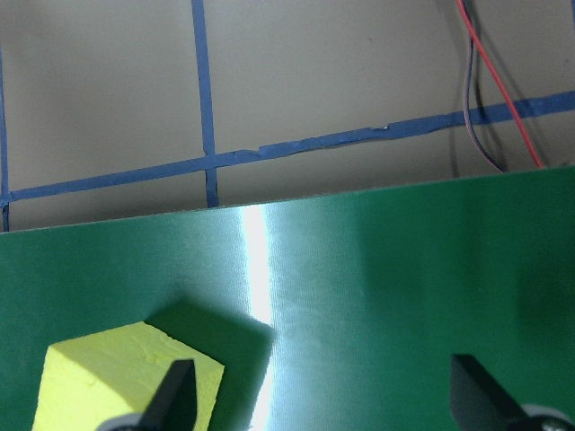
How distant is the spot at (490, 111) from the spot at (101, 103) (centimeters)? 30.5 cm.
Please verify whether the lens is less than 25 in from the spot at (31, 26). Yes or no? Yes.
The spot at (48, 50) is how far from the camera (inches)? 15.3 in.
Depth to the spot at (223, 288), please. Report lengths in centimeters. 22.3 cm.
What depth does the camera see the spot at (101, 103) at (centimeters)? 35.9 cm.
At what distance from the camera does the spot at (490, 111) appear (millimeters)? 235 mm.
